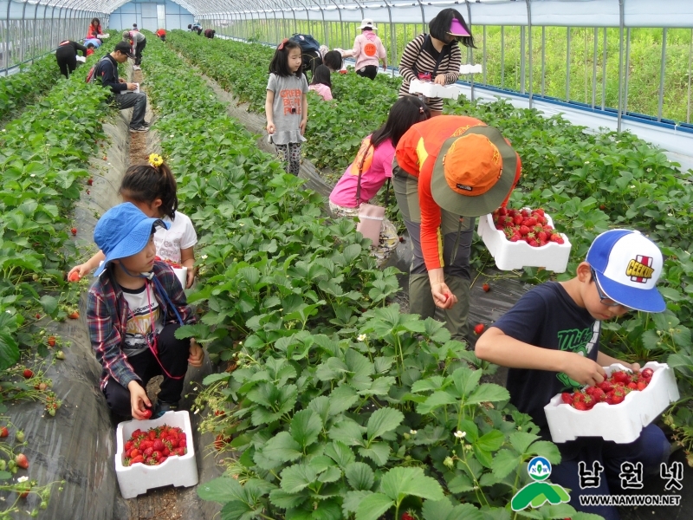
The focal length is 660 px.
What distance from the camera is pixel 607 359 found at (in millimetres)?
2682

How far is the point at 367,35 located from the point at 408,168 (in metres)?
10.3

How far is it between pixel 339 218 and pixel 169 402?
1892 mm

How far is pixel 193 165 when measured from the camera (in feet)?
19.7

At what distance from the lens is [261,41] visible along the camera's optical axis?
37.6 m

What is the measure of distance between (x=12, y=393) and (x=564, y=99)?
935 cm

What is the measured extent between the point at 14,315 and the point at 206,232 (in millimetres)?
2127

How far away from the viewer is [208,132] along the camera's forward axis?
23.2 ft

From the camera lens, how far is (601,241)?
7.22 ft

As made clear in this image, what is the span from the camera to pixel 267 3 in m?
33.8

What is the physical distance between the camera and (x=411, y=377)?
2.45 metres

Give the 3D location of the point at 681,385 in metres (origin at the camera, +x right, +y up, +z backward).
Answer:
(1.43, -0.53, -2.81)

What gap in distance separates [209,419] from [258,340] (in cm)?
49

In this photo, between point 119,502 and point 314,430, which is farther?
point 119,502

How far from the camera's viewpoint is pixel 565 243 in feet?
10.8

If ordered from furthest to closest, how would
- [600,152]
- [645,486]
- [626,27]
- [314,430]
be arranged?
1. [626,27]
2. [600,152]
3. [645,486]
4. [314,430]

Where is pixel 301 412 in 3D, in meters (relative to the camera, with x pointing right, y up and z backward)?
(-0.15, -0.49, -2.11)

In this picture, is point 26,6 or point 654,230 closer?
point 654,230

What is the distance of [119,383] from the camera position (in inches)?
122

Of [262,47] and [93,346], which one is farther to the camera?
[262,47]

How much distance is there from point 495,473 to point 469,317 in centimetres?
259

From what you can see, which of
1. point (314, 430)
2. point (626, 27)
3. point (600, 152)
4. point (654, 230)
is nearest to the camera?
point (314, 430)

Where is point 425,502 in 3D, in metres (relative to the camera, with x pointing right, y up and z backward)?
(0.20, -0.63, -1.70)
